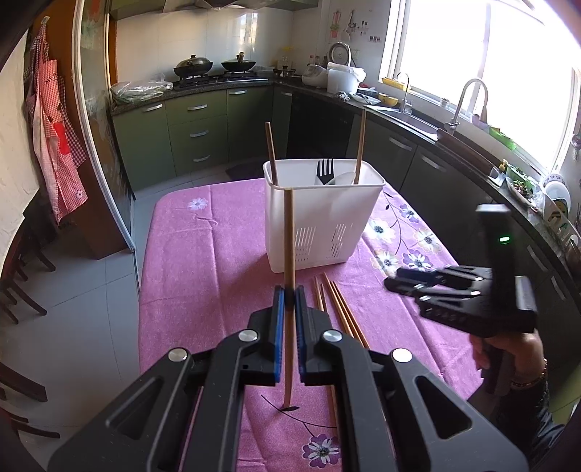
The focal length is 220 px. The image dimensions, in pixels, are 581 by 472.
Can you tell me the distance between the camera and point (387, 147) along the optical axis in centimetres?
93.3

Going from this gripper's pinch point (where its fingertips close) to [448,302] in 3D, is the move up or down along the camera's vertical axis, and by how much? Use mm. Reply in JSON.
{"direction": "down", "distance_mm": 24}

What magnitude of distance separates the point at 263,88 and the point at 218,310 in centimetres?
176.0

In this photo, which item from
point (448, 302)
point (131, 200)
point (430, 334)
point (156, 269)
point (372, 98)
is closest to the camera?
point (448, 302)

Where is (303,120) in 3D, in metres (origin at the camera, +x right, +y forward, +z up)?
(0.104, 1.398, 0.817)

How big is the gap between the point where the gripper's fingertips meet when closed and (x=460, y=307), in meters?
0.152

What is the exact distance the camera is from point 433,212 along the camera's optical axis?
83.8cm

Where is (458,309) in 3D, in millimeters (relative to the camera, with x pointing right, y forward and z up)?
(143, 140, -60)

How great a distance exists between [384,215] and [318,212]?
0.274 metres

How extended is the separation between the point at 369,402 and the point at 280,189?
0.200 meters

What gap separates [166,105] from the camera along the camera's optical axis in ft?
3.915

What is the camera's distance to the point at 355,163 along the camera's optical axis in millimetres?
288

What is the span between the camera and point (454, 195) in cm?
71.4

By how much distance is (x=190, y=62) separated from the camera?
3.816 ft

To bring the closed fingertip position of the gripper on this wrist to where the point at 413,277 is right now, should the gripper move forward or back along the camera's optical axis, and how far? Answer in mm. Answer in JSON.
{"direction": "forward", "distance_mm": 102}

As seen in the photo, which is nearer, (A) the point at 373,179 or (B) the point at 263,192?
(A) the point at 373,179

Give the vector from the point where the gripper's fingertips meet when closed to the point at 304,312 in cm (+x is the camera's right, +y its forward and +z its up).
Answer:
(0.7, -3.6, 0.2)

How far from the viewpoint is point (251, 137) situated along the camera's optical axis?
1765 millimetres

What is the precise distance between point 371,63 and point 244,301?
1.854 meters

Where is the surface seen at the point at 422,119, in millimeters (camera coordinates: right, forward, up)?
(884, 1125, 781)

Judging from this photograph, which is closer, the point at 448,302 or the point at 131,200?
the point at 448,302

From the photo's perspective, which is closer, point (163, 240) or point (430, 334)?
point (430, 334)

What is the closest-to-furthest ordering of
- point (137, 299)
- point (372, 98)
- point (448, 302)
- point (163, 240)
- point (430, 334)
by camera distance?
point (448, 302), point (430, 334), point (163, 240), point (137, 299), point (372, 98)

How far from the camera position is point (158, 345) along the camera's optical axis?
0.235m

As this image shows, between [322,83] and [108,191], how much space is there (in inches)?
58.23

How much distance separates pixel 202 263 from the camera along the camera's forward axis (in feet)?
1.106

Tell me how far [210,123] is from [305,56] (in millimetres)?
1143
